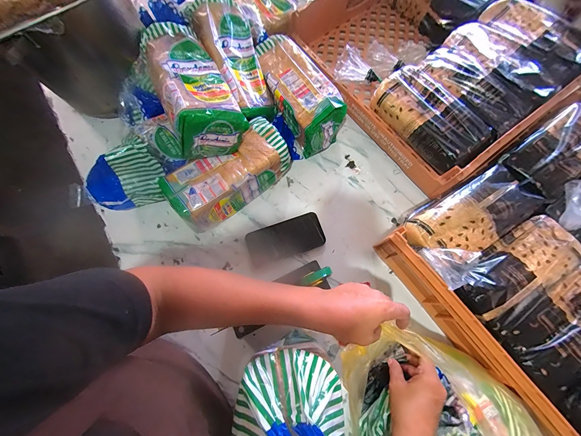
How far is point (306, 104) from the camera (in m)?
0.558
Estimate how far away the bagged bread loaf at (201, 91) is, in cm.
52.7
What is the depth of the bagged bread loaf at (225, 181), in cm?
55.9
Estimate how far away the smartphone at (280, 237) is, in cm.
56.9
